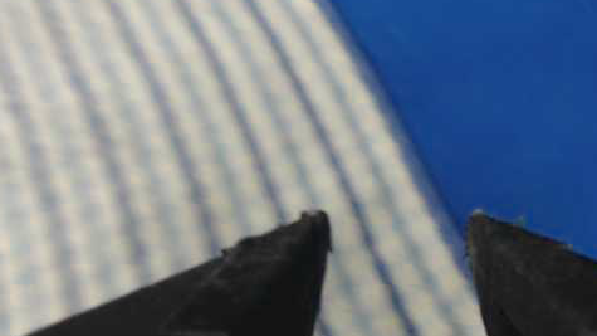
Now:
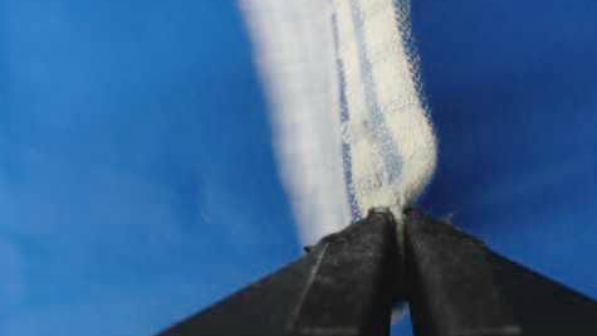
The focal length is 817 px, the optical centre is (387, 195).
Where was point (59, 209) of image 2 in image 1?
out of view
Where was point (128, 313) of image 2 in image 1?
out of view
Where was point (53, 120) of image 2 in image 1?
out of view
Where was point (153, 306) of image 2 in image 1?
out of view
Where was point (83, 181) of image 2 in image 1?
out of view
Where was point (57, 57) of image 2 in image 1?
out of view
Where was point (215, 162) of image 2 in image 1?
out of view
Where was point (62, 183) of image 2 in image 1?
out of view
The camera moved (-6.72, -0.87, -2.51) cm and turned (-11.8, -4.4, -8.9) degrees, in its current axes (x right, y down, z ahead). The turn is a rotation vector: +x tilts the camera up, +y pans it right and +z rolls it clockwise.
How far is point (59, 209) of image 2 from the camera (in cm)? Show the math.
In image 1: out of view, so can't triangulate
Estimated depth ≈ 32.9 cm
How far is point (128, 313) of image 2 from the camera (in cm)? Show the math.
In image 1: out of view, so can't triangulate
Estimated depth ≈ 31.5 cm
